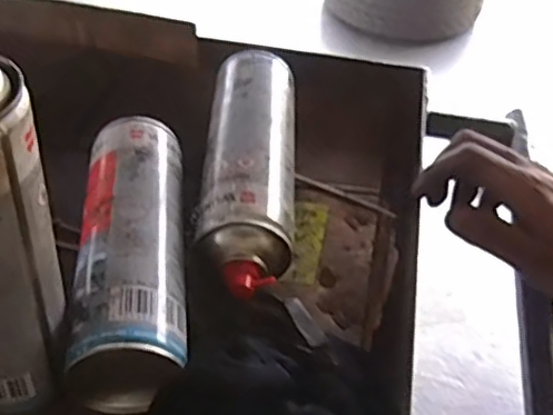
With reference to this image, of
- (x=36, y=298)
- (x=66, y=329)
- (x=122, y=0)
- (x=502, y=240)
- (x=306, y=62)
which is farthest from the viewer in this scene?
(x=122, y=0)

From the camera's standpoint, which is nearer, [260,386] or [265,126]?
[260,386]

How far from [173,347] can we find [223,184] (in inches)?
4.70

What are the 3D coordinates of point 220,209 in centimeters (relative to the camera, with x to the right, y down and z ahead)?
(-3.5, 0.1, 40.9)

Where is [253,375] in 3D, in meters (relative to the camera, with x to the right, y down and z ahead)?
(-0.013, 0.093, 0.364)

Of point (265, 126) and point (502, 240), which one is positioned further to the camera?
point (265, 126)

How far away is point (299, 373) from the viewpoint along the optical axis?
36.9cm

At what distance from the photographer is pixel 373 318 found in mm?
425

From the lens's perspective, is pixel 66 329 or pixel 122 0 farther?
pixel 122 0

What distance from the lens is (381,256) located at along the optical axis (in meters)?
0.461

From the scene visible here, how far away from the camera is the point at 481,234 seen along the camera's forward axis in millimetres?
418

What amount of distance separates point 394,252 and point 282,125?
12.1 centimetres

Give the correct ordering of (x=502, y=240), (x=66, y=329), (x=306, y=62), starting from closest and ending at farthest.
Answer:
(x=66, y=329)
(x=502, y=240)
(x=306, y=62)

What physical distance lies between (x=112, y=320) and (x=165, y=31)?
344mm

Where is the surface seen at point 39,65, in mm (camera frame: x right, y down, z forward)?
(-218, -131, 596)

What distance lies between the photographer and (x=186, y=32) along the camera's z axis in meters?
0.599

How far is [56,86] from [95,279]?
298 millimetres

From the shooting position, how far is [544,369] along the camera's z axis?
15.60 inches

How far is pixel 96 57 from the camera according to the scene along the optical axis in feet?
1.980

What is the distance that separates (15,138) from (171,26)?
367 mm

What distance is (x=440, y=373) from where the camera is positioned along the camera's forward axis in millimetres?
1313

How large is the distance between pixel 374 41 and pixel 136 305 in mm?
2001

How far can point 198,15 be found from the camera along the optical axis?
2657 mm
